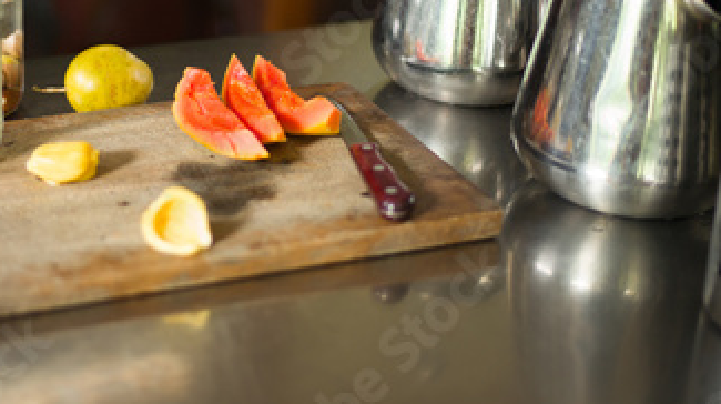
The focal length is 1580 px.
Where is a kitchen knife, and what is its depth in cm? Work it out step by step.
Position in the image: (376, 172)
Edges: (333, 101), (404, 218)
Apparent size = √((404 − 333)² + (218 − 101)²) = 137 px
Actual size ≈ 8.1 cm
Depth = focal length × actual size ÷ apparent size = 1580 × 8.1 ÷ 137 = 93.4 cm
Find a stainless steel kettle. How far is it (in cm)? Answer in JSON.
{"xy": [633, 67], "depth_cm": 90.0}
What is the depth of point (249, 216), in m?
0.91
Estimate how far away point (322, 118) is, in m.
1.01
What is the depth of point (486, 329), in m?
0.85
